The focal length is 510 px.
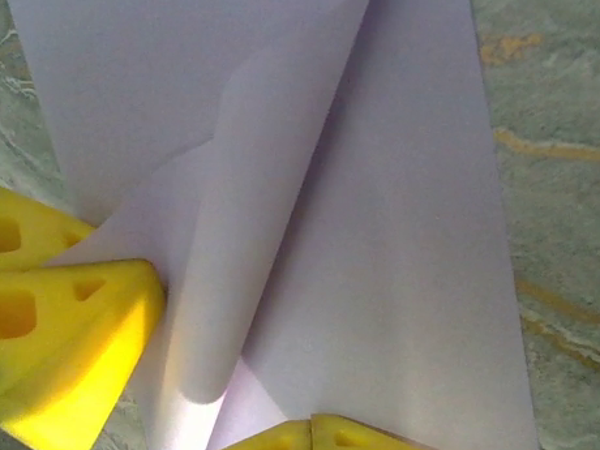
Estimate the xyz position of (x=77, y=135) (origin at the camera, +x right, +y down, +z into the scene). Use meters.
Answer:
(-0.051, -0.021, 0.118)

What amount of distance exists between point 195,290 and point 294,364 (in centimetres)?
2.4

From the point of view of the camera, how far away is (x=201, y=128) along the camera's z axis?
0.302 feet

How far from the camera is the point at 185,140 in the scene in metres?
0.096

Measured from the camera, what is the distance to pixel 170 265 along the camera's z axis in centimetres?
10.3

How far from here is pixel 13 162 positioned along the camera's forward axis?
0.141m

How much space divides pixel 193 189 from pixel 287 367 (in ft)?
0.123

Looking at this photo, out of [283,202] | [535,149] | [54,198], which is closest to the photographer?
[535,149]

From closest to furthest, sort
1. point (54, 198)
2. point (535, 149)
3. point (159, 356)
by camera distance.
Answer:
point (535, 149)
point (159, 356)
point (54, 198)

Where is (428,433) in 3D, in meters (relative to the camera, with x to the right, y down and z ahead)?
(0.020, 0.033, 0.078)

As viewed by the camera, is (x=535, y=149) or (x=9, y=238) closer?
(x=535, y=149)

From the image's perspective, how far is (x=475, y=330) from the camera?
0.228 ft

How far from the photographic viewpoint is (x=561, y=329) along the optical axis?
6.3cm

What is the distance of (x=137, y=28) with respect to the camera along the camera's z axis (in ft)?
0.319

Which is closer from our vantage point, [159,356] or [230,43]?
[230,43]

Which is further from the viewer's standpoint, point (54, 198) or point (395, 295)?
point (54, 198)

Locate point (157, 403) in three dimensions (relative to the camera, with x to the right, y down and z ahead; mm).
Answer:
(-34, 42, 118)

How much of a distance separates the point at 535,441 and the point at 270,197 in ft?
0.174

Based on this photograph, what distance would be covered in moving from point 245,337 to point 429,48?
61mm

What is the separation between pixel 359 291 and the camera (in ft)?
0.261

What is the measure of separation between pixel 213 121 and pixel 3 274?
0.150 ft

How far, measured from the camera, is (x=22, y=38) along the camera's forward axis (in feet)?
0.404

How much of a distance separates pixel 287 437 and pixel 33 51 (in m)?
0.105
